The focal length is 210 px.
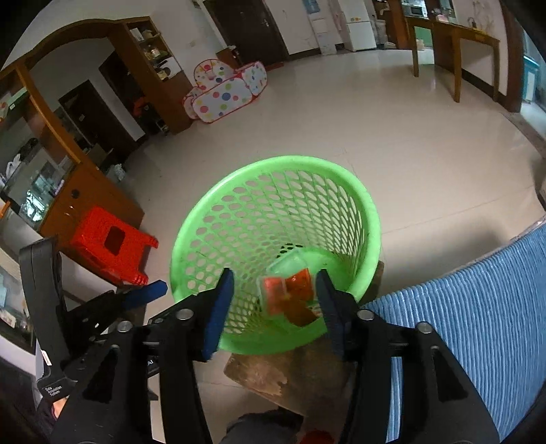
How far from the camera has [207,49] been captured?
2427 mm

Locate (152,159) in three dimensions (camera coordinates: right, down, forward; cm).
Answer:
(-170.7, -84.6, 246.7)

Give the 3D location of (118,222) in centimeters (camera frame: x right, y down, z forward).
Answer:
(-97.5, 0.9, 104.6)

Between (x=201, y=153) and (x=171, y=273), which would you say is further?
(x=201, y=153)

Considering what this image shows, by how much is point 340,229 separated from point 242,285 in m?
0.207

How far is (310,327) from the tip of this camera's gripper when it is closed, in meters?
0.073

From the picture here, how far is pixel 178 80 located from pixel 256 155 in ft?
7.836

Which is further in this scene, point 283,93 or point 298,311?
point 283,93

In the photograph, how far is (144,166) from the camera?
2433mm

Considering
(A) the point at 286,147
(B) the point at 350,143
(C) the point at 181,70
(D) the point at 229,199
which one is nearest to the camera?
(D) the point at 229,199

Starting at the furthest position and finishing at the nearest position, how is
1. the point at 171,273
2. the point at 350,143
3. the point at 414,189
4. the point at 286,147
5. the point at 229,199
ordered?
the point at 286,147 > the point at 350,143 > the point at 414,189 > the point at 229,199 > the point at 171,273

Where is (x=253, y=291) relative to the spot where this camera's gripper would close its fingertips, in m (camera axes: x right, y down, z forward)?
(-0.045, 0.105, 0.276)

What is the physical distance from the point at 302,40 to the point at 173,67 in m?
2.432

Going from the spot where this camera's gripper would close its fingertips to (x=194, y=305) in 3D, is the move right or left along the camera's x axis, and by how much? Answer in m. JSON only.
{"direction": "left", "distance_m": 0.037}

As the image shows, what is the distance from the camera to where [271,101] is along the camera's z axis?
2106 millimetres

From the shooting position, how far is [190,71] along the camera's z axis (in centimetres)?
262.7

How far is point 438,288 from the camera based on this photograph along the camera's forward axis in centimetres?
11.3

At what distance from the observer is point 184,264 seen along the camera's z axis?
0.272 meters

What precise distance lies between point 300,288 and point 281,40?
4.392 metres

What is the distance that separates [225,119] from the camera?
88.11 inches

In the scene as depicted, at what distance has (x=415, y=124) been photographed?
1.157 meters

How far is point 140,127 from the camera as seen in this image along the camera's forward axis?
3.184 m

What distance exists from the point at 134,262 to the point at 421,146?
1949 millimetres

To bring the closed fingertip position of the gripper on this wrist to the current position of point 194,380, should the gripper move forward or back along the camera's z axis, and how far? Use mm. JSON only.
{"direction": "back", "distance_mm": 86}

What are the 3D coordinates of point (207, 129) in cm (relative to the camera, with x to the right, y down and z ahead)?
(-81.0, -109.5, 226.0)

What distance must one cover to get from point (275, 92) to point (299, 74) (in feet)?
2.152

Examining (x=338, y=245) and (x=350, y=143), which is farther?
(x=350, y=143)
